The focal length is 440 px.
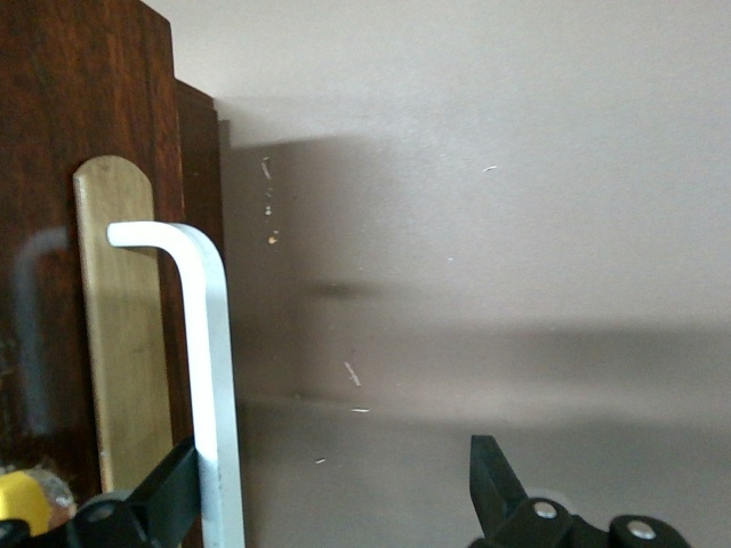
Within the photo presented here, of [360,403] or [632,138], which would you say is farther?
[360,403]

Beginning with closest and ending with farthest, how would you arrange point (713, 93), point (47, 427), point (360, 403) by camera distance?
point (47, 427)
point (713, 93)
point (360, 403)

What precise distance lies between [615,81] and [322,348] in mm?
223

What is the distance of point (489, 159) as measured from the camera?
0.809 ft

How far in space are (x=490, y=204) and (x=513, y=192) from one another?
1.4 centimetres

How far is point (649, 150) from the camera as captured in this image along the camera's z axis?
224 mm

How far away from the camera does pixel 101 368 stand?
14.9 cm

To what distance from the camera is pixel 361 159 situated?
0.266 meters

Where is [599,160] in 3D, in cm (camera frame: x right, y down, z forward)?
(12.1, -6.2, 23.1)

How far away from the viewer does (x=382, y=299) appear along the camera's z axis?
0.272 meters

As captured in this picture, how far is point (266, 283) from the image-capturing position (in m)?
0.292

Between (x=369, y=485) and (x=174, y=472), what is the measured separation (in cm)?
18.8

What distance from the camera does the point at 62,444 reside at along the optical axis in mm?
142

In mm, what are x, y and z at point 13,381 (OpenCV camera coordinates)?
(-106, 31, 130)

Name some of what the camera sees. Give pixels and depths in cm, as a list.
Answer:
- white handle (207, 343): 13.6 cm
- yellow block (22, 502): 12.9 cm

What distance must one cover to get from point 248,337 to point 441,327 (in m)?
0.130

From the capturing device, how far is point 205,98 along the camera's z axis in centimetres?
27.6

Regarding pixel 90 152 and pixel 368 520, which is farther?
pixel 368 520
